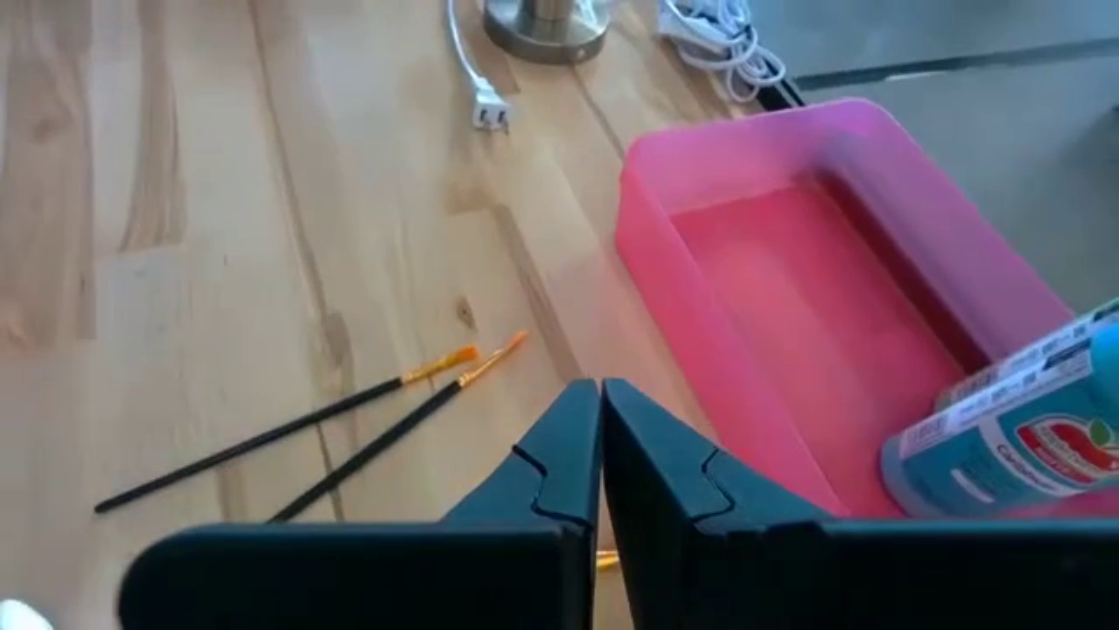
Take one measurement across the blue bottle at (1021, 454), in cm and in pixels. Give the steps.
Actual size ≈ 5.0 cm
Edge pixels: (993, 384), (1041, 503)
Apparent size = sqrt((1041 - 993)^2 + (503 - 384)^2) = 128 px
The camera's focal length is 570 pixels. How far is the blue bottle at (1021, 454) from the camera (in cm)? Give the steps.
Distance from the camera = focal length * actual size / apparent size = 570 * 5.0 / 128 = 22.3 cm
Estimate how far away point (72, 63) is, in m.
0.355
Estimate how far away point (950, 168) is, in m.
1.842
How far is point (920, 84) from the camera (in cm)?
206.7
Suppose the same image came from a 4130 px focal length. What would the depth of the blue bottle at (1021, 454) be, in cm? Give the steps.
Distance from the camera = focal length * actual size / apparent size = 4130 * 5.0 / 128 = 161.3 cm
